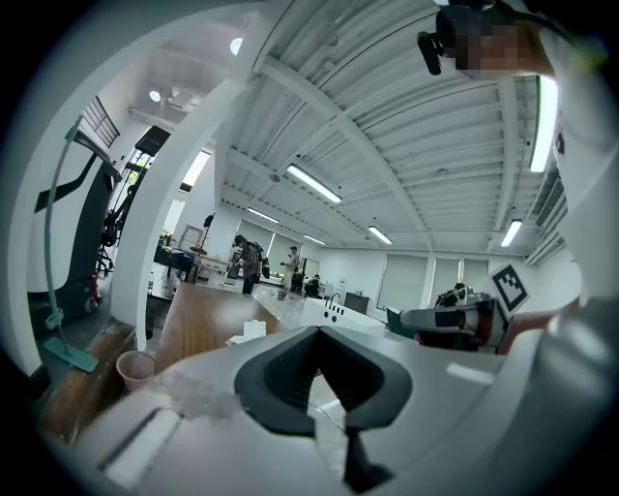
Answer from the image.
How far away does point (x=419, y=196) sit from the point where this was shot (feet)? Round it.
Roughly 7 feet.

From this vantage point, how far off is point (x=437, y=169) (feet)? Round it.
Roughly 5 feet.

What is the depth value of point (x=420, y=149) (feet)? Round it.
Roughly 5 feet.

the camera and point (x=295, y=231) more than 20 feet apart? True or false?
False.

